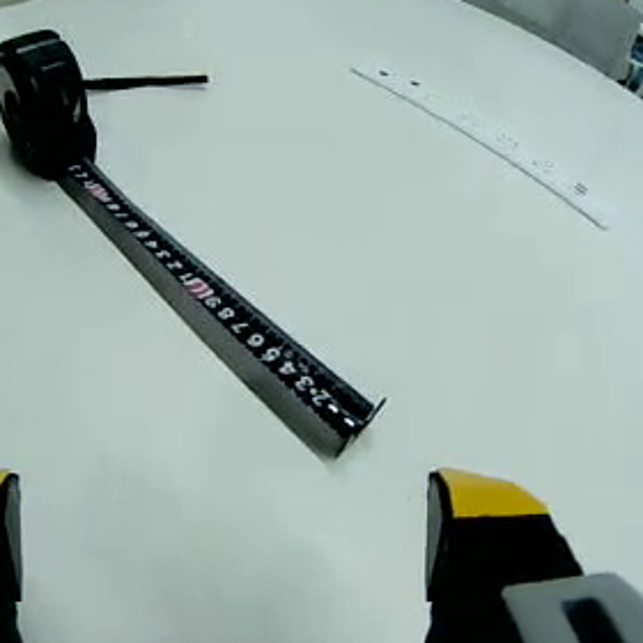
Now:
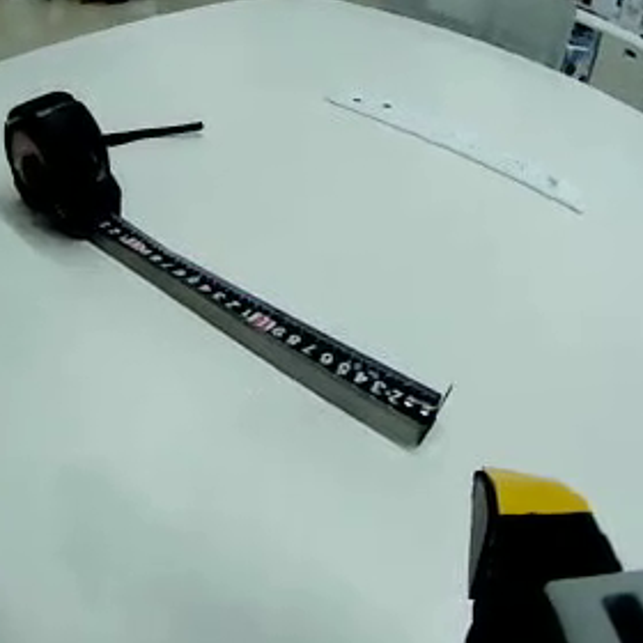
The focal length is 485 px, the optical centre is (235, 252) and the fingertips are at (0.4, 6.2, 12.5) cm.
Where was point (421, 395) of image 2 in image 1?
[350, 402]
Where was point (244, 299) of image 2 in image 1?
[187, 261]
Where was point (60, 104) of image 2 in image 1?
[42, 43]
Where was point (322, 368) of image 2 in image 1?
[248, 350]
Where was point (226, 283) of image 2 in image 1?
[174, 242]
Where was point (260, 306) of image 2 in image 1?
[202, 271]
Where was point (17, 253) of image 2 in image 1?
out of view
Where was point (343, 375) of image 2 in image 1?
[268, 362]
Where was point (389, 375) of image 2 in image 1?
[320, 372]
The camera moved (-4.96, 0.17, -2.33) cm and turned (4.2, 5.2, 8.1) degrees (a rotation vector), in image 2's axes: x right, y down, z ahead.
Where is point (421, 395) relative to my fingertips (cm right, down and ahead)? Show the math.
Match in image 1: (350, 402)
Lens distortion: too large to triangulate
Estimated depth ≈ 21.9 cm
Right of the camera ≈ 9.2 cm
Down from the camera ≈ 7.0 cm
From the fingertips = (right, down, depth) − fingertips = (9.2, 7.0, 21.9) − (0.4, 6.2, 12.5) = (8.8, 0.8, 9.4) cm
Between the fingers? no
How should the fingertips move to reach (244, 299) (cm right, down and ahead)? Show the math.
Match in image 1: (187, 261)
Lens distortion: small
With the camera's turn undone = (187, 261) rotated by (-4.2, -5.2, -8.1) degrees = (146, 307)
Parallax in x = 146 − 244 = -98 px
Pixels from centre = 146 − 235 = -89 px
Depth = (focal length × move right − pixels from centre × move ahead) ÷ parallax = (485 × (-4.96) − (-89) × (-2.33)) ÷ (-98) = (-2405.6 − 207.37) ÷ (-98) = -2612.97 ÷ (-98) = 26.7 cm
Right of the camera = (x − centre x) × depth ÷ focal length = (244 − 235) × 26.7 ÷ 485 = 0.5 cm
Down from the camera = (y − centre y) × depth ÷ focal length = (299 − 252) × 26.7 ÷ 485 = 2.6 cm
From the fingertips = (right, down, depth) − fingertips = (0.5, 2.6, 26.7) − (0.4, 6.2, 12.5) = (0.1, -3.6, 14.2) cm
Between the fingers? no
